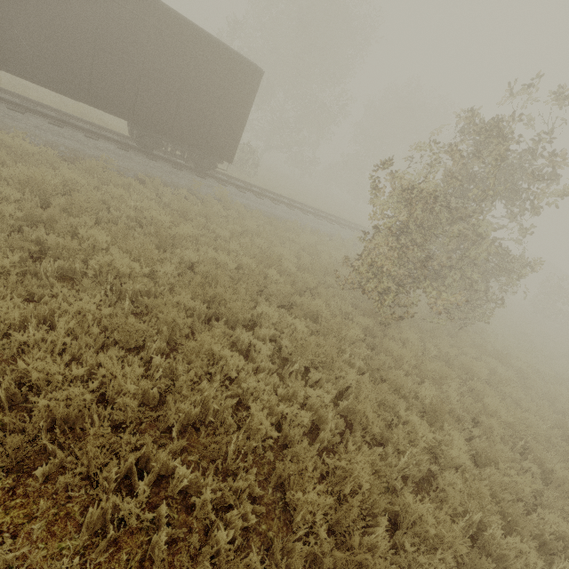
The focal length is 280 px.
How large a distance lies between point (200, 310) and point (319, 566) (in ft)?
13.2

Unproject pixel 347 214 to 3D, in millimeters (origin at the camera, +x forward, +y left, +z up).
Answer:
(27688, -6100, 6792)

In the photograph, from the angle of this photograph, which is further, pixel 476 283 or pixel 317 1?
pixel 317 1

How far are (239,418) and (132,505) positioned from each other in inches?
64.4

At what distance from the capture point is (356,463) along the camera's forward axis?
382cm

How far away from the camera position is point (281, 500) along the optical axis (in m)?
3.48

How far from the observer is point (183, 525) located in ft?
9.43

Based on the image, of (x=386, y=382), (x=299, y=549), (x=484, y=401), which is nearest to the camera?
(x=299, y=549)

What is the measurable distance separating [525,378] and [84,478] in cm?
1336

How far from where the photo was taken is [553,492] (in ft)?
17.8

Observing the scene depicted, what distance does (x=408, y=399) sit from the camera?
6.14 metres

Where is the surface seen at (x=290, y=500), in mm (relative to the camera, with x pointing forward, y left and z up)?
(3455, -70, -2629)

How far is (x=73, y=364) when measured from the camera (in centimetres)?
312

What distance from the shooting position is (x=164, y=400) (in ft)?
12.8

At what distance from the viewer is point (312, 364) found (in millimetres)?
5688

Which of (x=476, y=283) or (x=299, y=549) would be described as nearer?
(x=299, y=549)

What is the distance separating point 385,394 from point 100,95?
12.4 metres

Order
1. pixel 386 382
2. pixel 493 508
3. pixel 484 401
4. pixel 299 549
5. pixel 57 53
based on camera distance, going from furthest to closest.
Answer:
pixel 57 53 → pixel 484 401 → pixel 386 382 → pixel 493 508 → pixel 299 549

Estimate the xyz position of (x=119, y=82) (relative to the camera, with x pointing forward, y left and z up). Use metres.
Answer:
(9.55, 5.54, 6.79)

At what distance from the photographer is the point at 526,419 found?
721cm

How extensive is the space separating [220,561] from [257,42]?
32319mm

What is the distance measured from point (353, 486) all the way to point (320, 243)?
1054cm

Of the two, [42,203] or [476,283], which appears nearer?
[42,203]
